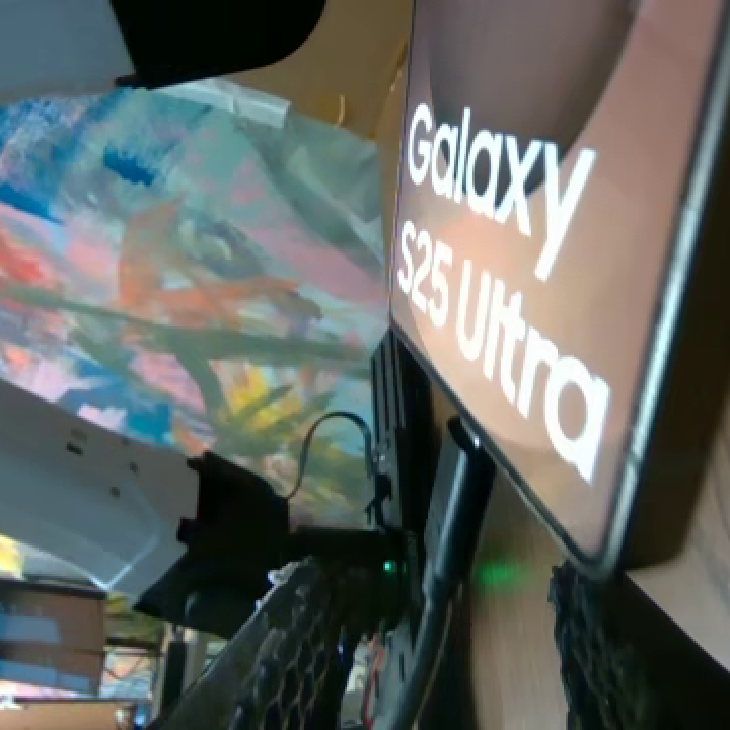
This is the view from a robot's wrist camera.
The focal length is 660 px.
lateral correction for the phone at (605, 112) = right
